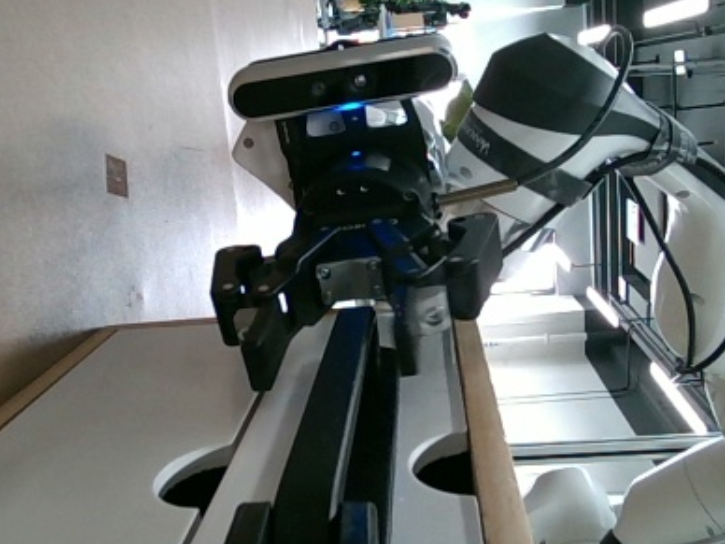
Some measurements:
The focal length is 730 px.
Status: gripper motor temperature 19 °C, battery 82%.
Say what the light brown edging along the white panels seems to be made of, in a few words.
Wood, by the look of it
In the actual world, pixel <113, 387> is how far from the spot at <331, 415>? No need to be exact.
About 17 cm apart.
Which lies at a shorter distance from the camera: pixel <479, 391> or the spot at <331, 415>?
It's the spot at <331, 415>.
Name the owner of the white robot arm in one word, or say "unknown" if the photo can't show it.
Unknown
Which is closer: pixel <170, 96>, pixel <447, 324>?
Pixel <447, 324> is in front.
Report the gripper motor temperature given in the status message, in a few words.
19 °C
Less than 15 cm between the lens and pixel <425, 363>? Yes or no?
no
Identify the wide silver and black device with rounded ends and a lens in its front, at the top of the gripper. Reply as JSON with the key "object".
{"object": "camera"}
